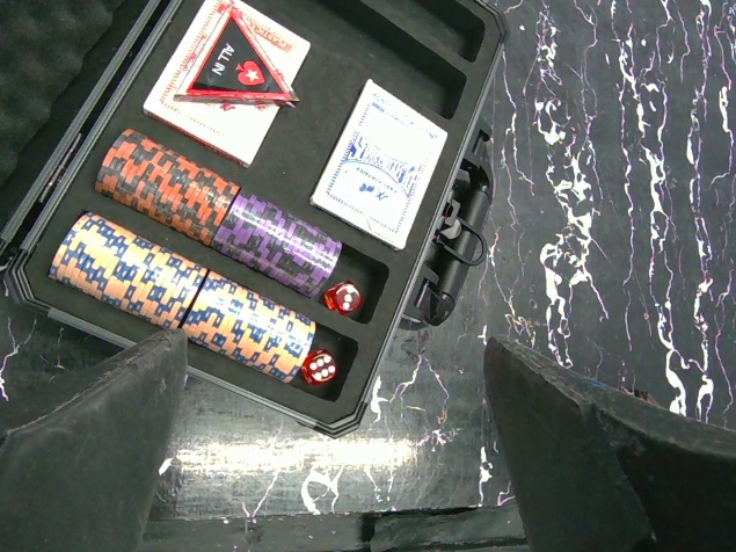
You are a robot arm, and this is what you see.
Query: how far away is the triangle at (235,78) from the camera in this shot
Give it in mm. A rough figure will do.
Result: Around 284 mm.
Query: If the end effector travels 140 mm straight along where it's pointed, does it stop short of the die at (318,365)? Yes or no?
Result: No
Query: Lateral offset, tool tip to the die at (318,365) in mm? A rough figure will do.
Result: For the die at (318,365): 11 mm to the left.
